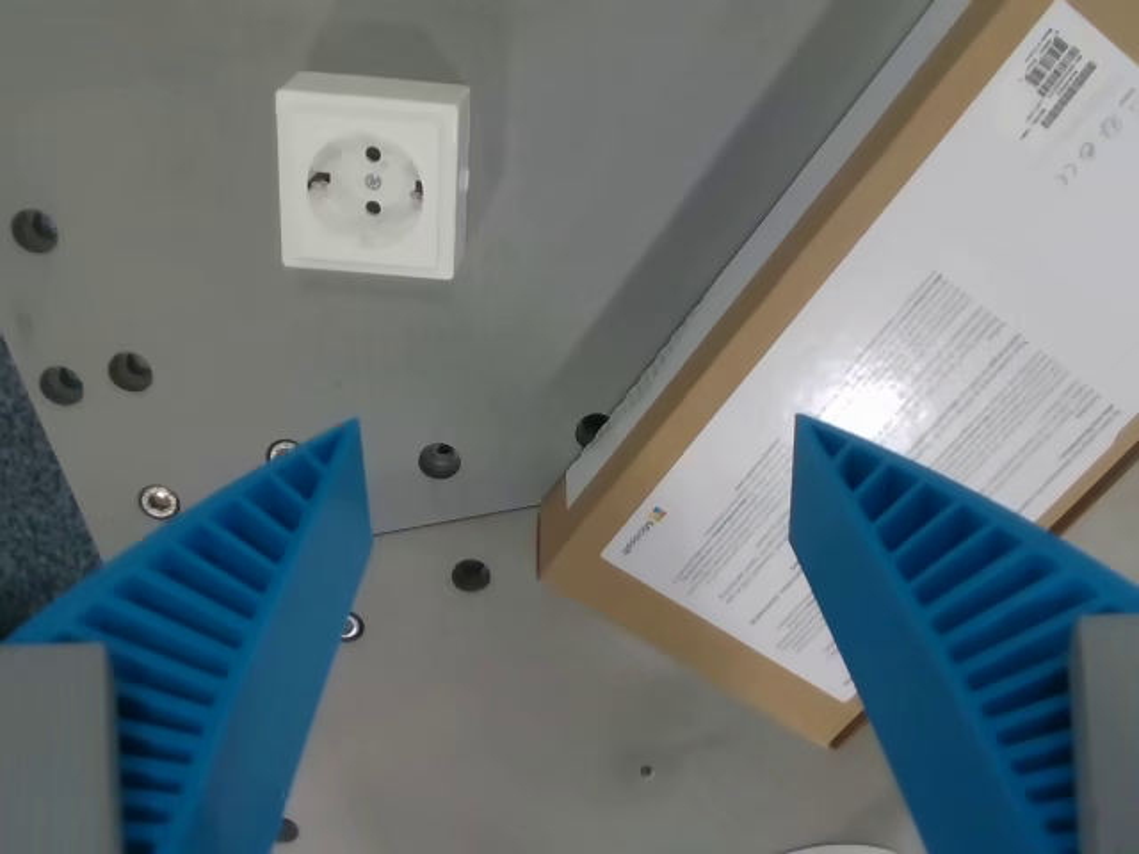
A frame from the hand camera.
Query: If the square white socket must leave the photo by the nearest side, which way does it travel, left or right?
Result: Left
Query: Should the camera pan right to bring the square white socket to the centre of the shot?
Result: No
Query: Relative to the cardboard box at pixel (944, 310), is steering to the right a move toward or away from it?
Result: Toward
